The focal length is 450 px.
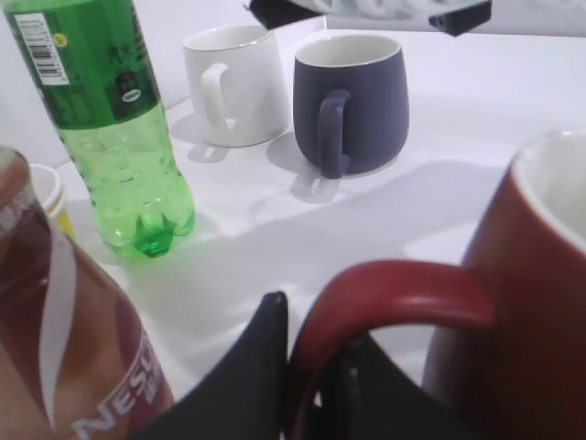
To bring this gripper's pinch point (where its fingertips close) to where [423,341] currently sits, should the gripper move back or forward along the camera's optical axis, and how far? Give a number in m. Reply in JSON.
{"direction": "forward", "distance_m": 0.094}

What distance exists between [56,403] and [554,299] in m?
0.124

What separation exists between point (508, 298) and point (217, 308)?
194 mm

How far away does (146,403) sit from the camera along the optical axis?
15.0cm

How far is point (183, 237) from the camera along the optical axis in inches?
11.84

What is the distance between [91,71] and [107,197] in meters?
0.076

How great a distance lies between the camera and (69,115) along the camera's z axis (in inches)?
9.23

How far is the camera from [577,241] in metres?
0.062

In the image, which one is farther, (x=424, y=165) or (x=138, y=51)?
(x=424, y=165)

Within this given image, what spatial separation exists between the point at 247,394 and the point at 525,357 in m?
0.044

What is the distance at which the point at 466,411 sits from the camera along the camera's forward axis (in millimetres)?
89

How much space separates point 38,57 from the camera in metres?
0.219

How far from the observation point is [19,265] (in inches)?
4.50

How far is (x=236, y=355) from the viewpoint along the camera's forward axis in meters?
0.085

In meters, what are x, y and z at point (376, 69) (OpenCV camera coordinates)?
(0.056, -0.091, 0.306)

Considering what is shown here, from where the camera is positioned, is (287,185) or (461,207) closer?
(461,207)

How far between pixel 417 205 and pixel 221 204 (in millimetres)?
141

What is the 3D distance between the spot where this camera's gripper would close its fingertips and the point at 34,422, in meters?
0.076

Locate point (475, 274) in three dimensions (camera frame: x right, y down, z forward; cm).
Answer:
(3.2, 1.2, 8.0)

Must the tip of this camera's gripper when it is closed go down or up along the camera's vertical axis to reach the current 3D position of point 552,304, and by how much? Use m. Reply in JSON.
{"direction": "up", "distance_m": 0.021}

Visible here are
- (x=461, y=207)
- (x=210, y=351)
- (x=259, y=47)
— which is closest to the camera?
(x=210, y=351)

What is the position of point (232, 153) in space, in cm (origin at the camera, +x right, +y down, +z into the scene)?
(-5.5, -4.6, 40.6)

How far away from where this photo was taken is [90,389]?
0.129m

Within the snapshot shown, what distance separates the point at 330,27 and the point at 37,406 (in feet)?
2.337

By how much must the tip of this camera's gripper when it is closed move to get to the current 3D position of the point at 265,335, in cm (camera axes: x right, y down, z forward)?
(-0.8, -0.9, -2.7)

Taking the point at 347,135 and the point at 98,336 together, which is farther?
the point at 347,135

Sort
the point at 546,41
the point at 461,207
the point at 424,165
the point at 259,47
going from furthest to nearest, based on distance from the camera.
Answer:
1. the point at 546,41
2. the point at 259,47
3. the point at 424,165
4. the point at 461,207
